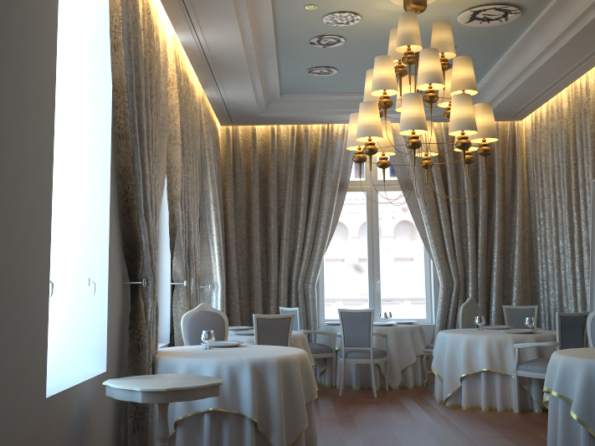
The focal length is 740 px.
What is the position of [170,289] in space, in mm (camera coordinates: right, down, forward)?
(-1468, 771, 8544)

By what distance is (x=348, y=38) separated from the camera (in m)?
8.80

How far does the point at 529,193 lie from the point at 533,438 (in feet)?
20.1

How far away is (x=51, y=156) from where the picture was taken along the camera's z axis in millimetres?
4381

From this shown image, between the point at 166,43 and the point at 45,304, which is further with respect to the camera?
the point at 166,43

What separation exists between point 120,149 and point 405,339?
231 inches

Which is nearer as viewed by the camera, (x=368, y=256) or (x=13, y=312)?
(x=13, y=312)

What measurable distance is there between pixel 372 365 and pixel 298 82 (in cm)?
409

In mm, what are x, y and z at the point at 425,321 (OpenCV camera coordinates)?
(2102, 1620, 12447)

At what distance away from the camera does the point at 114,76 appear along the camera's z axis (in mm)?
5808

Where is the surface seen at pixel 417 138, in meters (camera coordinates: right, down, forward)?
(1.08, -0.76, 6.73)

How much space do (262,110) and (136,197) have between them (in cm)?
573

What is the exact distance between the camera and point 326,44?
8946 millimetres

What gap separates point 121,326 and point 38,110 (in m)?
2.51

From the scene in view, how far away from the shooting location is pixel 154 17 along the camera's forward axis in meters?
7.18

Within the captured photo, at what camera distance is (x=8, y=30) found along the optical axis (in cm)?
371

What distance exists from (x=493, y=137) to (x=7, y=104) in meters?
4.74

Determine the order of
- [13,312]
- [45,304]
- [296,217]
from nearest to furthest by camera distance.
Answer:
[13,312], [45,304], [296,217]

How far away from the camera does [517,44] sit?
9.00m

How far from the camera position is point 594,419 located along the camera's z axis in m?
5.82

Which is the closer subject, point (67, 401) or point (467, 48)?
point (67, 401)

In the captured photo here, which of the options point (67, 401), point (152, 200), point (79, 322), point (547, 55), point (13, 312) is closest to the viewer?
point (13, 312)

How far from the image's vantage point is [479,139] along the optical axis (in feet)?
24.0
